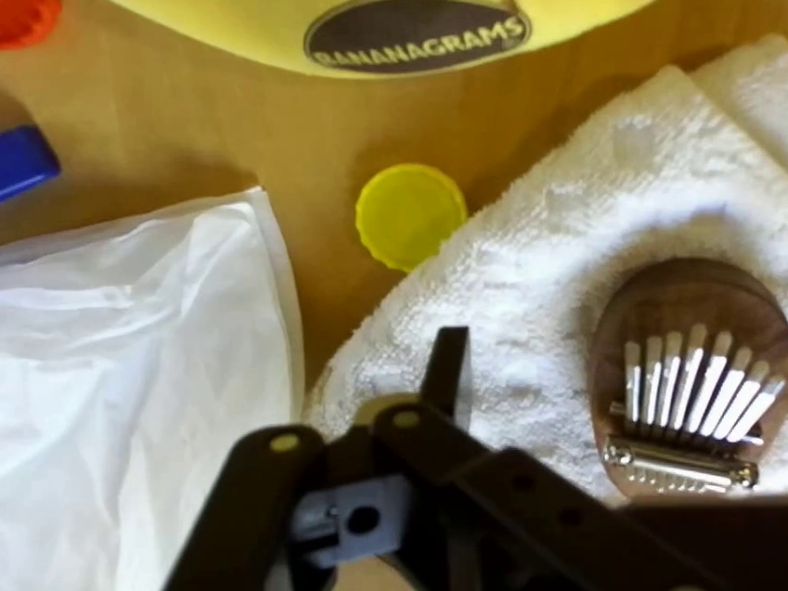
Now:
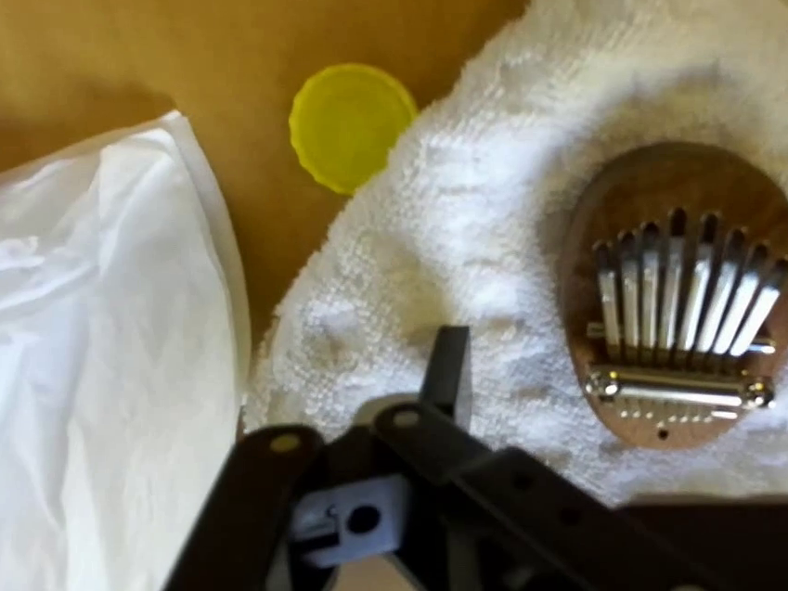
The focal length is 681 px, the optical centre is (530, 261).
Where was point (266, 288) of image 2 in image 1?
[321, 341]
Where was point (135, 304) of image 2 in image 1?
[207, 346]
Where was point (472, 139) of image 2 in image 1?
[517, 249]
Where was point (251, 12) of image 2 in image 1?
[333, 112]
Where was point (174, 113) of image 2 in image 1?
[256, 188]
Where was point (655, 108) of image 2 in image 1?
[670, 235]
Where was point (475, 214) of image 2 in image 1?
[511, 305]
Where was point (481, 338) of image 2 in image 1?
[504, 403]
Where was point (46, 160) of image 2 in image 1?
[143, 218]
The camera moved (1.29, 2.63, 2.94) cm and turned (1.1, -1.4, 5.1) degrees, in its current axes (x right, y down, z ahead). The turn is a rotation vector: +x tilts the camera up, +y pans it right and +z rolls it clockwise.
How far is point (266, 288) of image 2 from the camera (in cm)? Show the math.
In image 1: (321, 341)
Lens distortion: small
Corrected for the turn = (321, 341) rotated by (-1.1, 1.4, -5.1) degrees = (347, 371)
Shift in y = 371 - 288 = 83 px
Pixels from centre = 371 - 261 = 110 px
Depth = (focal length · move down - pixels from centre · move ahead) / shift = (681 · 2.63 - 110 · 2.94) / 83 = (1791.03 - 323.4) / 83 = 1467.63 / 83 = 17.7 cm
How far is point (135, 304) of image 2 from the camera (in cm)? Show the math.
In image 1: (207, 346)
Lens distortion: small
Corrected for the turn = (207, 346) rotated by (-1.1, 1.4, -5.1) degrees = (236, 386)
Shift in x = 236 - 135 = 101 px
Pixels from centre = 236 - 530 = -294 px
Depth = (focal length · move right - pixels from centre · move ahead) / shift = (681 · 1.29 - (-294) · 2.94) / 101 = (878.49 - (-864.36)) / 101 = 1742.85 / 101 = 17.3 cm
